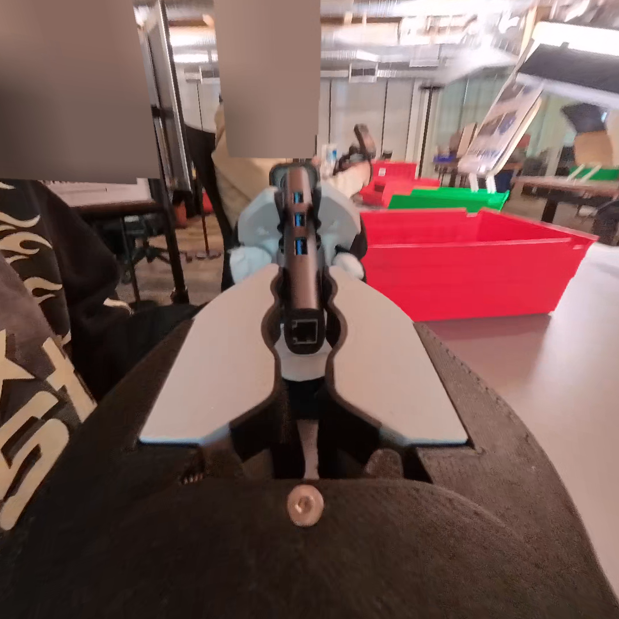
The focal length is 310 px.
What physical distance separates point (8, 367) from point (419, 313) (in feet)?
1.220

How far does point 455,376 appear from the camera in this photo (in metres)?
0.080

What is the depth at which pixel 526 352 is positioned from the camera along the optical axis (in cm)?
34.1

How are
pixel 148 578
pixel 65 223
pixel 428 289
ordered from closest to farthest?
pixel 148 578 → pixel 65 223 → pixel 428 289

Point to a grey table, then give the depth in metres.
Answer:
(578, 401), 0.278 metres

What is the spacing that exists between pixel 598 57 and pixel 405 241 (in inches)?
21.06

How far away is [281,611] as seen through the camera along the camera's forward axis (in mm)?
43

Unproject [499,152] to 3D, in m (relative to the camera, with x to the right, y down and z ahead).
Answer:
(0.608, -0.508, 0.978)

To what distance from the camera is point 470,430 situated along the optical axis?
0.068 m

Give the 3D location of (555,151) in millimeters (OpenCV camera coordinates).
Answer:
(3907, -2551, 4876)

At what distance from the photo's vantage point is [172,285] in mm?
2315

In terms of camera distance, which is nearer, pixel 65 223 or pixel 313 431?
pixel 313 431

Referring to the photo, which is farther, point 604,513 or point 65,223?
point 65,223

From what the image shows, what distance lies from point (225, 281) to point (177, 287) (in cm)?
33.9

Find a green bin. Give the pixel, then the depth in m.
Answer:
[449,198], 0.803 m

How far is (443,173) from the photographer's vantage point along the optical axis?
4.534 metres

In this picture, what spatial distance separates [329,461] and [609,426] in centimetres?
22.1

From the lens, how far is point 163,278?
8.056ft

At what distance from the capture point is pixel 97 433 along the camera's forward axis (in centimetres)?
6.5

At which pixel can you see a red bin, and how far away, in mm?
[457, 267], 353 mm
